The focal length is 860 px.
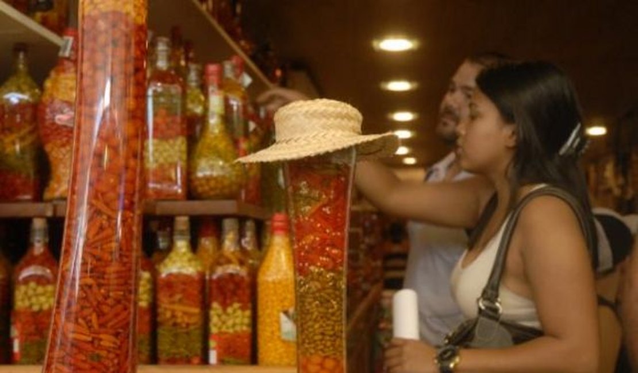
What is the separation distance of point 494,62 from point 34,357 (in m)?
1.58

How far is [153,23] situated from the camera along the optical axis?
2.27 metres

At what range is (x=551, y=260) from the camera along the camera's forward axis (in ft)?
5.16

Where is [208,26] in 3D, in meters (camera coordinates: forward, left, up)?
(2.34, 0.30, 0.44)

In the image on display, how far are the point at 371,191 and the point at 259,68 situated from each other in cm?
114

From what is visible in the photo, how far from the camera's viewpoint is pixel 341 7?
14.0 ft

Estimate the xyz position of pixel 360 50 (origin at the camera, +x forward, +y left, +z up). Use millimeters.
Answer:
(5203, -249, 826)

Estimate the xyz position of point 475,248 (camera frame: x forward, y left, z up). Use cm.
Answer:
(188, -34, -13)

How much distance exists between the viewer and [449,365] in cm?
161

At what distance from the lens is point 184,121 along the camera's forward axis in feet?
5.94

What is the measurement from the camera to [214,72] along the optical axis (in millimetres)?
1828

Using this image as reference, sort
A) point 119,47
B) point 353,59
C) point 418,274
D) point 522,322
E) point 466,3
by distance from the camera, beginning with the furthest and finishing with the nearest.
point 353,59, point 466,3, point 418,274, point 522,322, point 119,47

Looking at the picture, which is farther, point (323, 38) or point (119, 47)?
point (323, 38)

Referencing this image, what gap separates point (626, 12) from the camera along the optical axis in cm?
430

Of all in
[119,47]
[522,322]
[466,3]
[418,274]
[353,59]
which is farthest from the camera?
[353,59]

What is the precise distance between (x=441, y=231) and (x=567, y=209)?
123cm

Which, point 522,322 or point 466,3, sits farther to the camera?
point 466,3

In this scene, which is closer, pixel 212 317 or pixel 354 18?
pixel 212 317

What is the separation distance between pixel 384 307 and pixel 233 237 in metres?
1.65

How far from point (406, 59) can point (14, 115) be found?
13.2ft

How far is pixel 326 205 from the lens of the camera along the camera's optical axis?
900 millimetres

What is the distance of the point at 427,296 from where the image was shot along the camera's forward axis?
2877mm

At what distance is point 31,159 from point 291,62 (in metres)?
3.88
